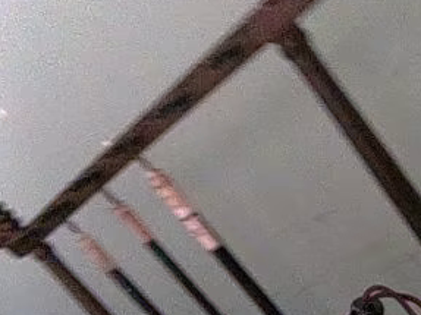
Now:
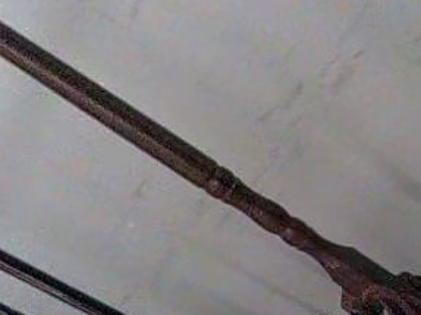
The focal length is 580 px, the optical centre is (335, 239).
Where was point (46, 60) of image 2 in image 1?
[359, 121]
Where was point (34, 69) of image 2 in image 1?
[346, 125]
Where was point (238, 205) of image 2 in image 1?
out of view
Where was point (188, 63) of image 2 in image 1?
out of view
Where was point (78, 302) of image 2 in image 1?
out of view
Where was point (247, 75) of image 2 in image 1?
out of view
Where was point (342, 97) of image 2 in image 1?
out of view
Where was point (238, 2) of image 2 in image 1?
out of view
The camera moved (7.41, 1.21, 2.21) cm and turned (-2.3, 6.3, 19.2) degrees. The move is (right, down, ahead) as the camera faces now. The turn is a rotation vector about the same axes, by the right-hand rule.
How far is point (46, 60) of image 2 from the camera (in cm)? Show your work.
In image 1: (359, 121)
Lens distortion: small
Without the rotation = (359, 121) rotated by (2.3, -6.3, -19.2) degrees = (252, 106)
Disparity in x = 252 - 46 = 206 px
Pixels from centre = 252 - 335 = -83 px
Depth = (focal length * move right - pixels from centre * move ahead) / disparity = (580 * 7.41 - (-83) * 2.21) / 206 = (4297.8 - (-183.43)) / 206 = 4481.23 / 206 = 21.8 cm
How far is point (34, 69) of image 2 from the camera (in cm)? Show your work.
In image 1: (346, 125)
Lens distortion: small
Without the rotation = (346, 125) rotated by (2.3, -6.3, -19.2) degrees = (240, 114)
Disparity in x = 240 - 34 = 206 px
Pixels from centre = 240 - 335 = -95 px
Depth = (focal length * move right - pixels from centre * move ahead) / disparity = (580 * 7.41 - (-95) * 2.21) / 206 = (4297.8 - (-209.95)) / 206 = 4507.75 / 206 = 21.9 cm
